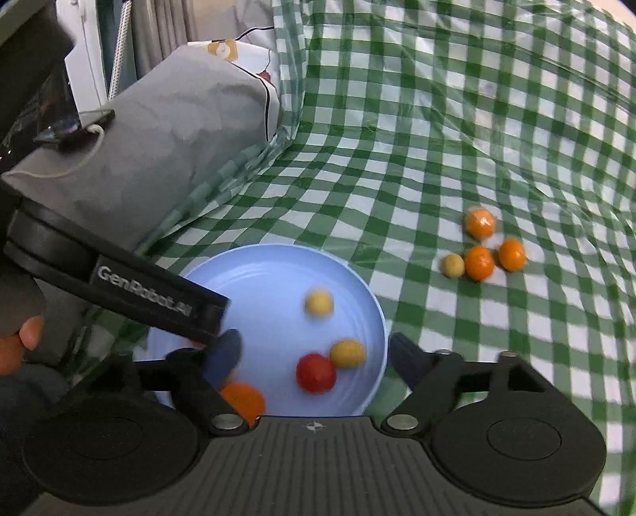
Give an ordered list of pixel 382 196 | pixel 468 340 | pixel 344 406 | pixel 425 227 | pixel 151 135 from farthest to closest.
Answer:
1. pixel 382 196
2. pixel 425 227
3. pixel 151 135
4. pixel 468 340
5. pixel 344 406

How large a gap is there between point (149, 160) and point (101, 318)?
179mm

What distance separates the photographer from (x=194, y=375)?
0.08m

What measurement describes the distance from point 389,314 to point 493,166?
332mm

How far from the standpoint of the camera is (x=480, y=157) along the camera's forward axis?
0.41 meters

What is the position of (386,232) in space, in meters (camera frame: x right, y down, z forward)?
(0.082, -0.040, 0.341)

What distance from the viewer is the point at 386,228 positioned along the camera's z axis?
0.34m

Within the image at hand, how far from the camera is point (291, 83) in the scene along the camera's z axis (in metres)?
0.43

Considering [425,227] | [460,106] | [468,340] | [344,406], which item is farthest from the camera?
[460,106]

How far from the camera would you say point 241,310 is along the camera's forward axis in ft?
0.86

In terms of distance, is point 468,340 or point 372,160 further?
point 372,160

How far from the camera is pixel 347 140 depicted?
495mm

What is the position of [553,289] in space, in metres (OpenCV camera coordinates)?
(0.286, 0.027, 0.272)

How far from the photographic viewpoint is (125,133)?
254mm

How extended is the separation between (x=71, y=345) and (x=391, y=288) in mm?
338

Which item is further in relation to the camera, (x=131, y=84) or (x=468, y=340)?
(x=131, y=84)

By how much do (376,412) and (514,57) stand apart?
57.3 centimetres

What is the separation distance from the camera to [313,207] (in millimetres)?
365

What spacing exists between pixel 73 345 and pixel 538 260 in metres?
0.54

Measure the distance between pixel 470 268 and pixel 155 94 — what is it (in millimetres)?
441

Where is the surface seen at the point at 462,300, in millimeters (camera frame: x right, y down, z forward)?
(151, 35, 279)

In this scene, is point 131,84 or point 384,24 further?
point 131,84

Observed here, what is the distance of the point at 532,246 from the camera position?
1.036ft
